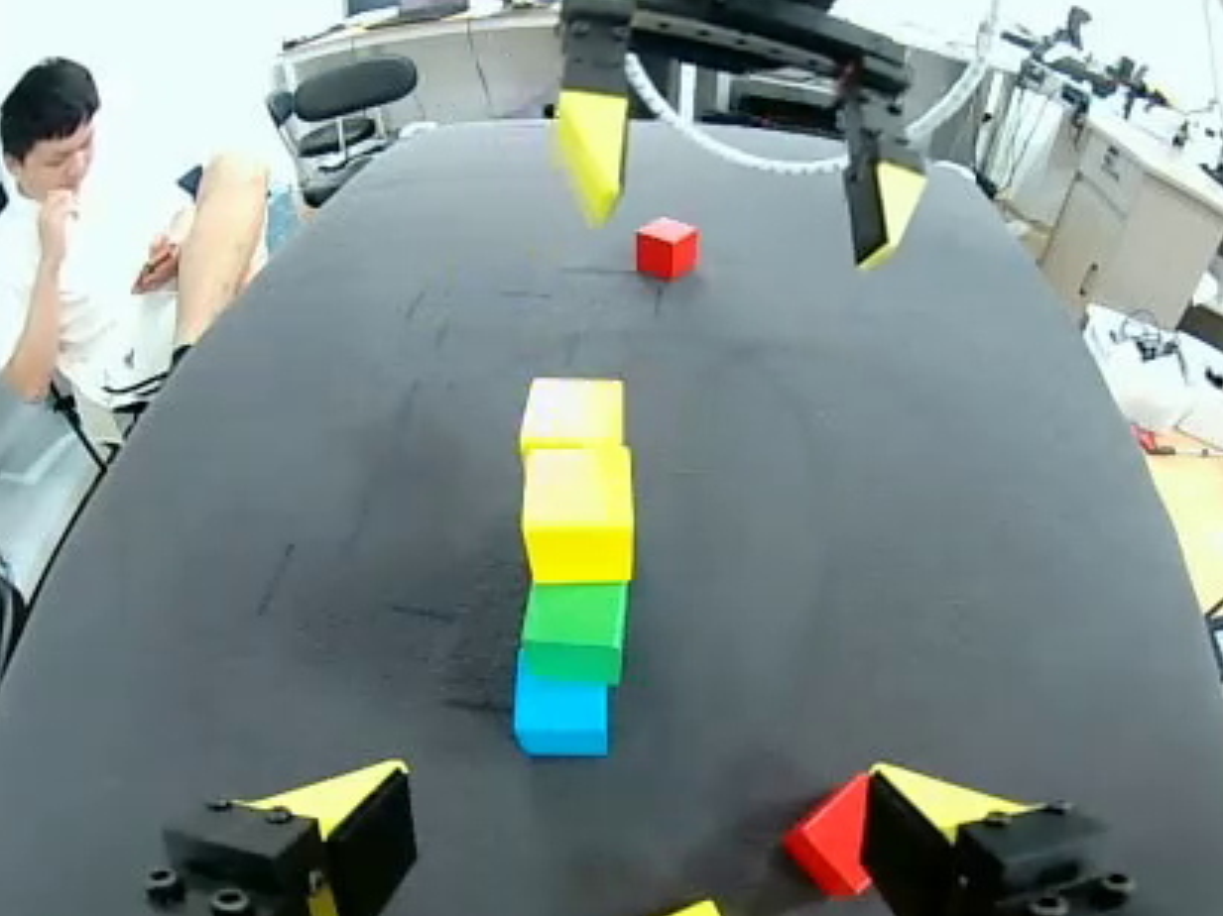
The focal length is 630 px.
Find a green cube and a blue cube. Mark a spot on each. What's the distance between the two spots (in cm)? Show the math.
Green cube: pixel (578, 620), depth ~ 18.8 cm
Blue cube: pixel (557, 712), depth ~ 20.1 cm
Gap across the image ~ 3.4 cm
Depth gap = 20.1 - 18.8 = 1.3 cm
Total distance = sqrt(gap across the image**2 + depth gap**2) = sqrt(3.4**2 + 1.3**2) = 3.6 cm
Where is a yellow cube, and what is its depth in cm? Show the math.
Pixel: (578, 504)
Opposite edges: (577, 450), (577, 581)
Size in pixels = 581 - 450 = 131 px
True size ~ 3.9 cm
Depth = focal length * true size / size in pixels = 630 * 3.9 / 131 = 18.8 cm
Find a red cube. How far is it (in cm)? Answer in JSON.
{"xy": [671, 242], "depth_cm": 37.4}
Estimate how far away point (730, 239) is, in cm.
43.3
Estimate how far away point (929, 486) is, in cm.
29.9
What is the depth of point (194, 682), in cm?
22.9
